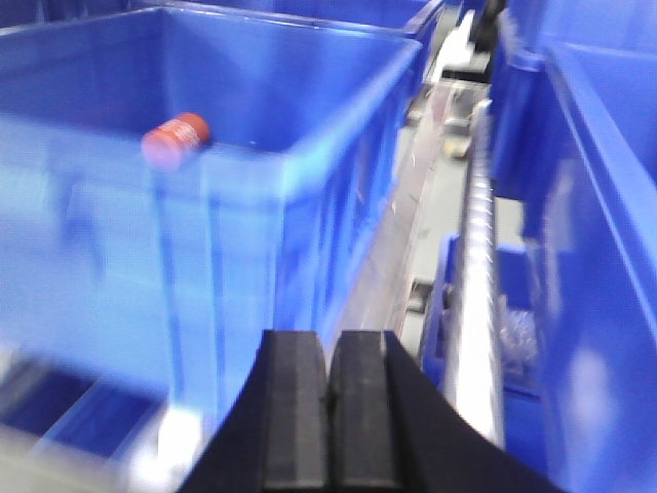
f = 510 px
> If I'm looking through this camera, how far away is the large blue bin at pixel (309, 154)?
around 8.8 in
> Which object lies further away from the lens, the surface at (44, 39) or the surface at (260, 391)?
the surface at (44, 39)
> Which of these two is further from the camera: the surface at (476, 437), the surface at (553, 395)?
the surface at (553, 395)
